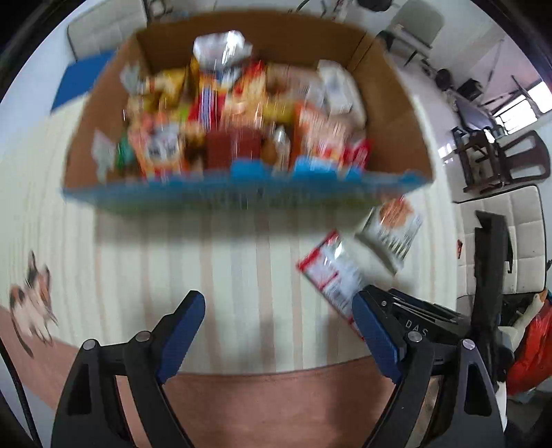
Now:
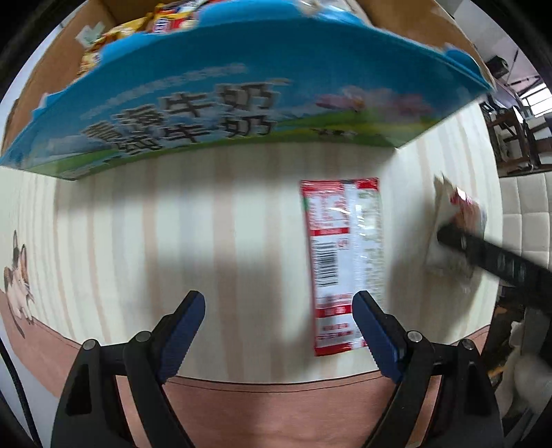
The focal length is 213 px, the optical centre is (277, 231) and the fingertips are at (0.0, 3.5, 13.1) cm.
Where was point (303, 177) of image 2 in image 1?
[313, 232]
